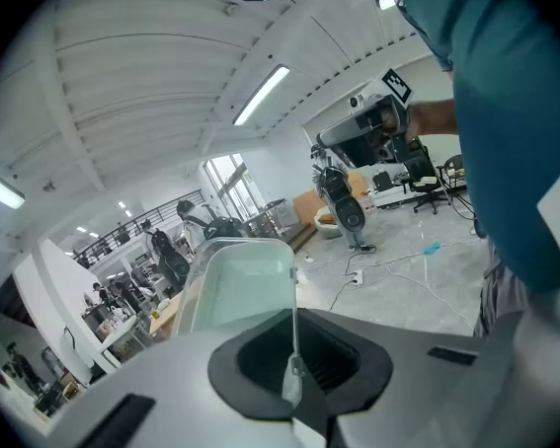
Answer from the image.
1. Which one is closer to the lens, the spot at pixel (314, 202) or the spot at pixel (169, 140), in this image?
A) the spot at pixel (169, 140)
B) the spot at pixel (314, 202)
A
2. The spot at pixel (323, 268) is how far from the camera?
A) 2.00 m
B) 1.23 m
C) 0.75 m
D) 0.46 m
A
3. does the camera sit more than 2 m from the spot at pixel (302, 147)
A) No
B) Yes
B
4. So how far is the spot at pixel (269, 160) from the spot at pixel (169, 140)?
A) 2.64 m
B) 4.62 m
A
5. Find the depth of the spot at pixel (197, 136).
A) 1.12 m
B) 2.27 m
B
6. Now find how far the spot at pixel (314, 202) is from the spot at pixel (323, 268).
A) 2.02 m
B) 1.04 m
A
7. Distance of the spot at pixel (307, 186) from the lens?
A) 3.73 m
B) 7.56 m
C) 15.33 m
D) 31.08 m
A
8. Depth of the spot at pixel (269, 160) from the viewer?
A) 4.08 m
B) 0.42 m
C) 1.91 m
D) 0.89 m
A
